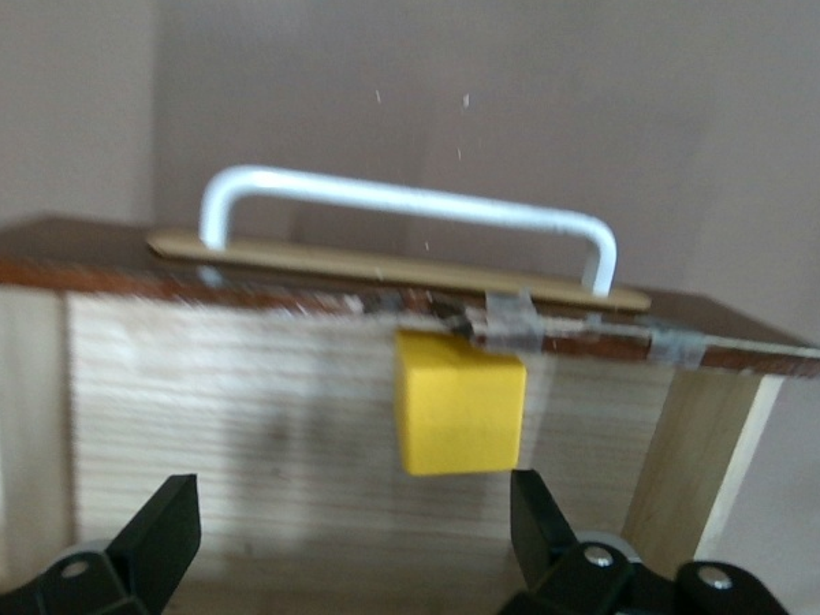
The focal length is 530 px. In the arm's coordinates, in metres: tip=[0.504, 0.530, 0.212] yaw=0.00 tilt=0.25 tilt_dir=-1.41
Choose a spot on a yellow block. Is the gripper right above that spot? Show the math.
Yellow block: at (459, 399)
Spot straight below the gripper: (358, 345)
Error right in the picture ≈ 0.040 m
Error up in the picture ≈ 0.001 m
Picture right, in the arm's axes = (cos(yaw), sin(yaw)) = (cos(0.00), sin(0.00)) = (1.000, 0.000)
Picture up, in the arm's axes = (-sin(yaw), cos(yaw)) = (0.000, 1.000)
Move = error right × picture right + error up × picture up = 0.040 × (1.000, 0.000) + 0.001 × (0.000, 1.000) = (0.040, 0.001) m
Goal = tip + move = (0.504, 0.530) + (0.040, 0.001) = (0.544, 0.531) m
Distance to move = √(0.040² + 0.001²) = 0.040 m
Lined up (within 0.02 m)? 0.040 ≥ 0.02, so no
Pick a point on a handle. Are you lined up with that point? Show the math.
Handle: at (234, 183)
Spot straight below the gripper: (358, 345)
Error right in the picture ≈ -0.043 m
Error up in the picture ≈ 0.081 m
Picture right, in the arm's axes = (cos(yaw), sin(yaw)) = (cos(0.00), sin(0.00)) = (1.000, 0.000)
Picture up, in the arm's axes = (-sin(yaw), cos(yaw)) = (0.000, 1.000)
Move = error right × picture right + error up × picture up = -0.043 × (1.000, 0.000) + 0.081 × (0.000, 1.000) = (-0.043, 0.081) m
Goal = tip + move = (0.504, 0.530) + (-0.043, 0.081) = (0.461, 0.611) m
Distance to move = √((-0.043)² + 0.081²) = 0.092 m
Lined up (within 0.02 m)? 0.092 ≥ 0.02, so no
